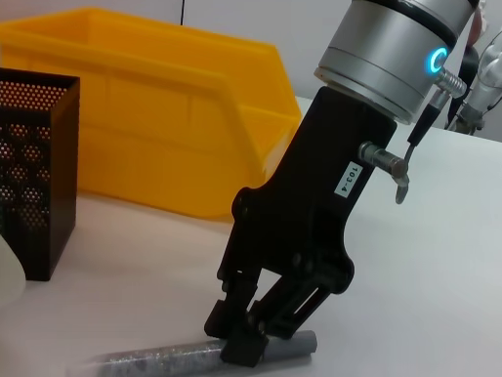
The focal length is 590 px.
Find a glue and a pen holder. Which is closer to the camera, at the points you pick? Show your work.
Glue: pixel (160, 360), depth: about 30.0 cm
Pen holder: pixel (29, 172), depth: about 33.7 cm
Compare the depths: 30.0 < 33.7
Closer: glue
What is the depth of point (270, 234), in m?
0.296
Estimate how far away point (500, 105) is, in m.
2.430
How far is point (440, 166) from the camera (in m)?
0.666
